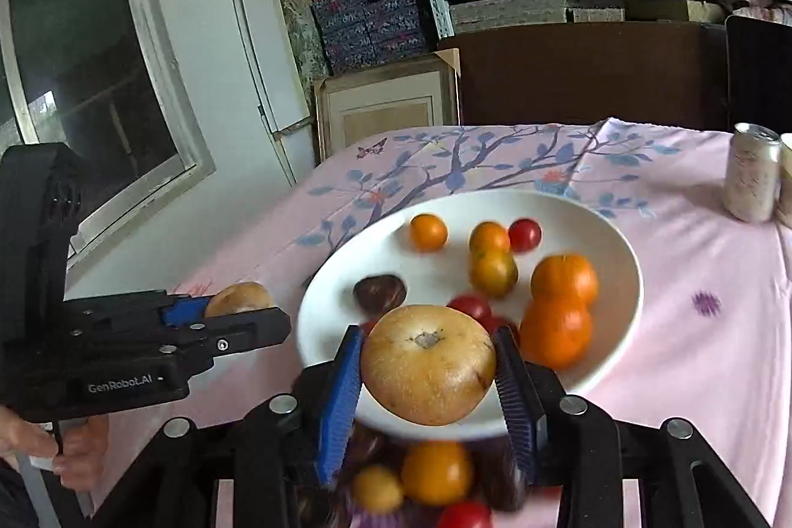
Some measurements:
- If they were matching objects, which would take up fewer pixels in this wrist-camera shot, the dark fruit near (380, 292) or the paler tan round fruit near (428, 364)?
A) the paler tan round fruit B) the dark fruit
- B
- Would a stick that only spans the distance from the camera to the dark fruit near (380, 292) be long enough to touch the paler tan round fruit near (428, 364) from the camera?
A) yes B) no
- A
